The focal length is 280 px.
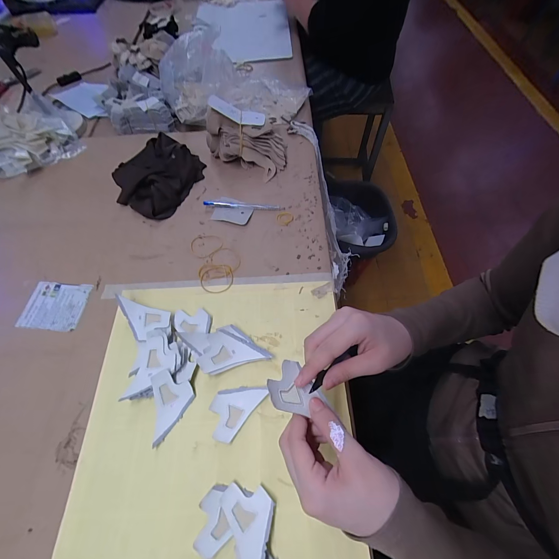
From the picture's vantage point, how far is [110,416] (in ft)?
1.092

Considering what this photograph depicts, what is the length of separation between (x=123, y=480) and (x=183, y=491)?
0.069m

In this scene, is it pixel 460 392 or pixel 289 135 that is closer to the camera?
pixel 460 392

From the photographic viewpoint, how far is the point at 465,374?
40.2 cm

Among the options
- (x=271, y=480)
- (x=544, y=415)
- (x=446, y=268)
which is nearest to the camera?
(x=544, y=415)

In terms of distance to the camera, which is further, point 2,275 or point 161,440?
point 2,275

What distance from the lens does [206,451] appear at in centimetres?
31.4

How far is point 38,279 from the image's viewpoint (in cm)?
42.4

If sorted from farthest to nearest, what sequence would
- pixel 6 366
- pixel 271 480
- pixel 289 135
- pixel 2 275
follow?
pixel 289 135 > pixel 2 275 > pixel 6 366 > pixel 271 480

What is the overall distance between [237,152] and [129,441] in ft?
1.534

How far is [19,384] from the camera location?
1.150 ft

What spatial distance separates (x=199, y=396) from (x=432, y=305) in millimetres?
321

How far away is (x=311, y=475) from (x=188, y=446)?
0.562 feet

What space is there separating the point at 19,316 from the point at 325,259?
0.455 metres

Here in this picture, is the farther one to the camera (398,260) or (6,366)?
(398,260)

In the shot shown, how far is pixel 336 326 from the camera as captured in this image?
27.4 cm

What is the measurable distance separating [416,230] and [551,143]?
1.142 metres

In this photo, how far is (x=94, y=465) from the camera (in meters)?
0.309

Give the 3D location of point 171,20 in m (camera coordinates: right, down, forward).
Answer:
(-0.336, -0.807, 0.856)

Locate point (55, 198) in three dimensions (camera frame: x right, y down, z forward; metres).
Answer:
(-0.412, -0.149, 0.505)

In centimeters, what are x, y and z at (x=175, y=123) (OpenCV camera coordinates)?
(-23.9, -35.8, 63.0)

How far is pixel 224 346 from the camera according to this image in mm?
357

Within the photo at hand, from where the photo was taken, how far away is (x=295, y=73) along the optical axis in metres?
0.905
